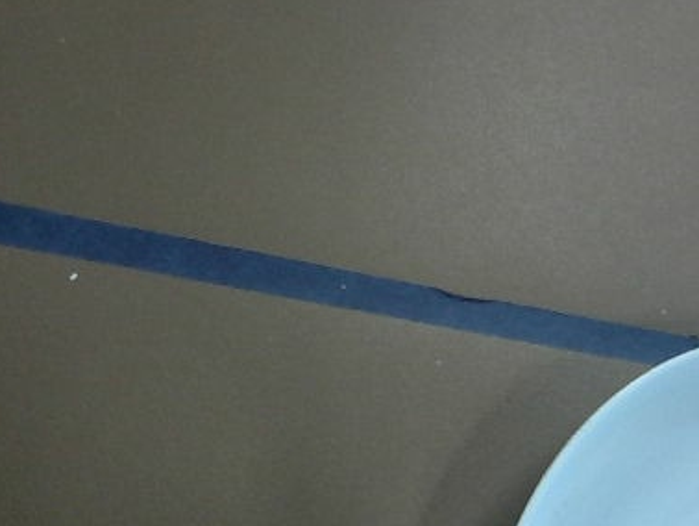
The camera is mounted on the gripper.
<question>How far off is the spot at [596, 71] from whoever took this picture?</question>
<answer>Maybe 25.3 centimeters.</answer>
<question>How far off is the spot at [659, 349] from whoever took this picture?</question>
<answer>Maybe 22.2 centimeters.</answer>
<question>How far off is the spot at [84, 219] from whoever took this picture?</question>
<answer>Maybe 20.1 centimeters.</answer>
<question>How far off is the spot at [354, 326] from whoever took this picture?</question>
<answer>Maybe 20.5 centimeters.</answer>
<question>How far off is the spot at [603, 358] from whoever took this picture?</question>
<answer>Maybe 21.7 centimeters.</answer>
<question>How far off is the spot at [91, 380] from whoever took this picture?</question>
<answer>Maybe 18.7 centimeters.</answer>
